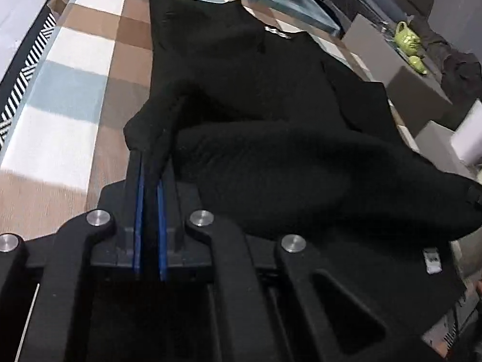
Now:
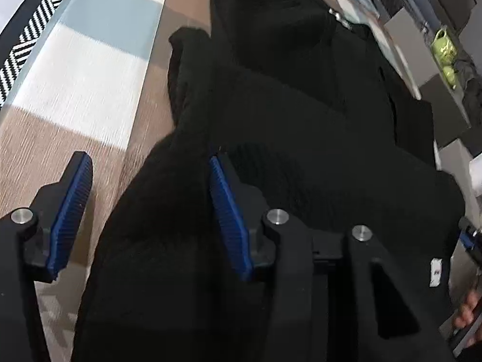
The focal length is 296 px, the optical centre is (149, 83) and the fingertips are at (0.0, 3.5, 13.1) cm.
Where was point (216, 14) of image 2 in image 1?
[156, 68]
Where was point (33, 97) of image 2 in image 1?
[17, 161]
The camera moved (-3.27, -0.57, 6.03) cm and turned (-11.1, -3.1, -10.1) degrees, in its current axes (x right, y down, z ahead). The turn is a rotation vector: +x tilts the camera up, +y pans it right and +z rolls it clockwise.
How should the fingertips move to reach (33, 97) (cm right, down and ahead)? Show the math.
In image 1: (17, 161)
Lens distortion: too large to triangulate
Depth ≈ 16.5 cm
Right of the camera ≈ -6.8 cm
Down from the camera ≈ 0.9 cm
From the fingertips = (right, down, depth) - fingertips = (-6.8, 0.9, 16.5) - (0.0, 3.5, 13.1) = (-6.8, -2.6, 3.4) cm
Would closing now pinch that exact spot? no
